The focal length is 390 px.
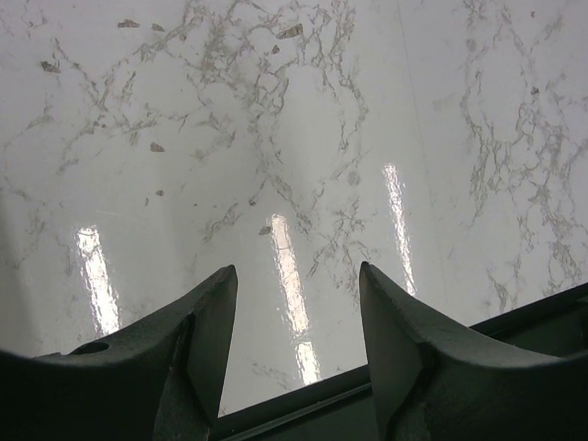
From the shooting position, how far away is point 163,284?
292mm

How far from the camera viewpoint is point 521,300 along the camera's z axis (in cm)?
41.2

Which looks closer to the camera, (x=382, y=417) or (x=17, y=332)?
(x=382, y=417)

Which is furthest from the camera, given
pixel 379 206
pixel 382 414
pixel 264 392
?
pixel 379 206

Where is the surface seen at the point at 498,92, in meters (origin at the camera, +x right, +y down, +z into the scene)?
(0.215, -0.135, 0.401)

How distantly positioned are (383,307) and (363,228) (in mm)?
246

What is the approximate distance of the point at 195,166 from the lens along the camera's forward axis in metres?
0.300

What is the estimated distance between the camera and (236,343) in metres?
0.310

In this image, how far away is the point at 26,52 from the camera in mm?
264

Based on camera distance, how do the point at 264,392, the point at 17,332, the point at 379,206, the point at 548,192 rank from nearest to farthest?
the point at 17,332
the point at 264,392
the point at 379,206
the point at 548,192

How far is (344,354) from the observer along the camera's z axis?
1.122 ft

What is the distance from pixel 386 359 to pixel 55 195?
0.849ft

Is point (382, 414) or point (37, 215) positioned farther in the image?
point (37, 215)

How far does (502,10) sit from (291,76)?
255 mm

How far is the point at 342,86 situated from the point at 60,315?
11.27 inches

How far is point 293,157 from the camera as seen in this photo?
32.7cm

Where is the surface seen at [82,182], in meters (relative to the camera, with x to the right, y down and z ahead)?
(-0.150, -0.027, 0.275)

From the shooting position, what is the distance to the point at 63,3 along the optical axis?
0.271m

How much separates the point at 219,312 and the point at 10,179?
228 millimetres

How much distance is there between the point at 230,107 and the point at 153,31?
77mm

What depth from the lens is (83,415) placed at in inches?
2.01

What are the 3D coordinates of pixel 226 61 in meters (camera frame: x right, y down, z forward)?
(-0.054, -0.126, 0.308)

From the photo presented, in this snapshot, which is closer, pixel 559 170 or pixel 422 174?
pixel 422 174
